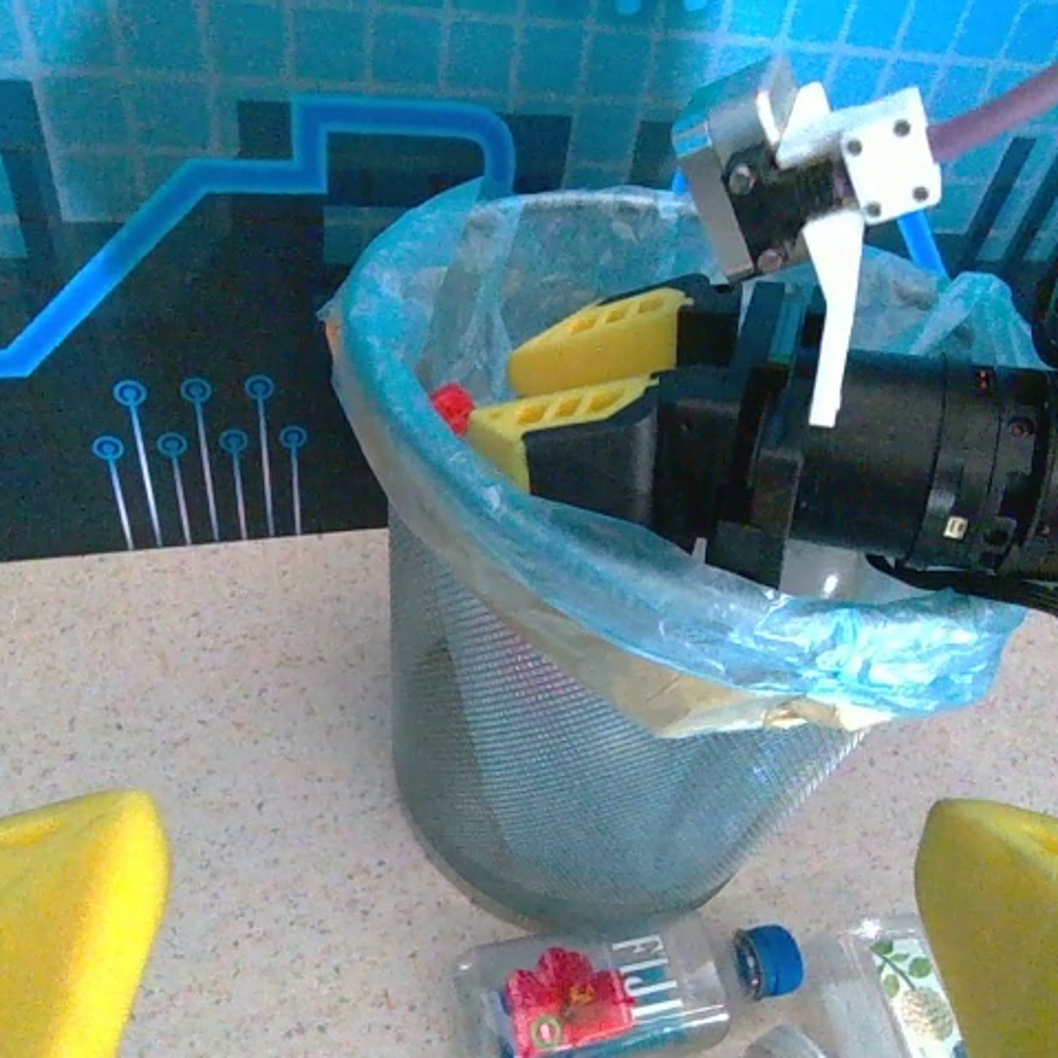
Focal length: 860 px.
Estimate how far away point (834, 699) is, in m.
0.238
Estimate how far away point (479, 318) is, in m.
0.365
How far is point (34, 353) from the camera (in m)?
0.470
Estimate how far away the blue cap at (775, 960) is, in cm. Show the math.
Real size ~ 3.1 cm
Endpoints: (737, 967), (802, 956)
Apparent size = sqrt((802 - 737)**2 + (967 - 956)**2) = 66 px
Depth = focal length * real size / apparent size = 860 * 3.1 / 66 = 40.4 cm
